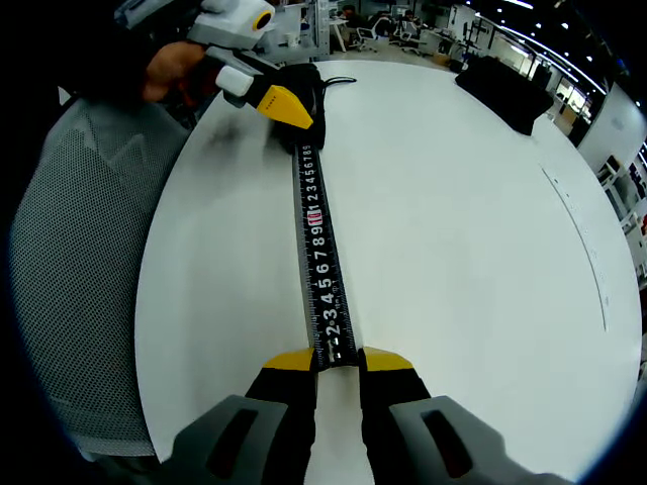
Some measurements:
If you measured from the camera, would the case seen at (305, 101) or the blade seen at (321, 263) be closer? blade
i need the depth for the spot at (488, 346)
[metres] Number only. 0.119
Distance of the spot at (227, 110) from the lens? [metres] Number only. 0.279
the depth at the spot at (351, 346)? [metres] Number only. 0.112
Let me know whether the spot at (205, 349) is farther from the camera than 0.2 m. no
Which of the spot at (343, 178) and the spot at (172, 327) is at the greater distance from the camera? spot at (343, 178)
Camera-to-spot at (290, 204) range? [metres] Number only. 0.177
